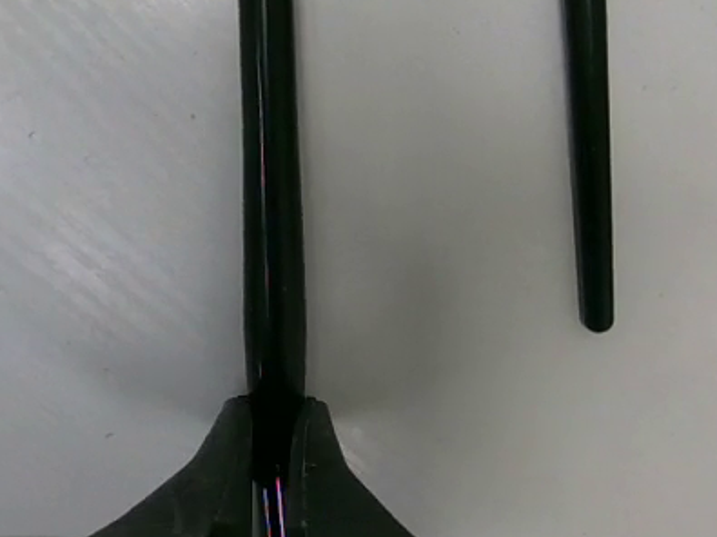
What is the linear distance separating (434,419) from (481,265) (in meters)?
0.03

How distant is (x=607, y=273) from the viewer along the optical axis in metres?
0.14

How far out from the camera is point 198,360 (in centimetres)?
13.9

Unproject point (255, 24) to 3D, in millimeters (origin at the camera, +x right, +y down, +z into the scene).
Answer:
(-17, -40, 120)

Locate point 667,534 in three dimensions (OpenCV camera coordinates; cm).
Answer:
(7.0, 6.1, 16.2)

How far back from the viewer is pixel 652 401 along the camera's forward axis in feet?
0.49

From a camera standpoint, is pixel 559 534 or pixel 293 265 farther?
pixel 559 534

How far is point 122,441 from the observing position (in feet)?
0.47

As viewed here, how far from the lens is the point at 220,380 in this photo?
141 millimetres

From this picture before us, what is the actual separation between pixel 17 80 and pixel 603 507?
0.482 ft

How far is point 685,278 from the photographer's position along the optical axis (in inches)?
5.64

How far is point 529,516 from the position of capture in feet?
0.52

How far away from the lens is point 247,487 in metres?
0.10

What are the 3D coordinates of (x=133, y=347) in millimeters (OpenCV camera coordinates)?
(-45, 16, 138)

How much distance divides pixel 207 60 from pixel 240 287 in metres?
0.04

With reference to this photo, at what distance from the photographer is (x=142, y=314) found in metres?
0.14

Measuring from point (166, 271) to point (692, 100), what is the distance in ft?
0.33

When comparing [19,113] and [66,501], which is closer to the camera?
[19,113]

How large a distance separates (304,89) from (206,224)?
0.098ft

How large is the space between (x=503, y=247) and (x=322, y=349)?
0.04 meters

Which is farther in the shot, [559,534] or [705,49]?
[559,534]
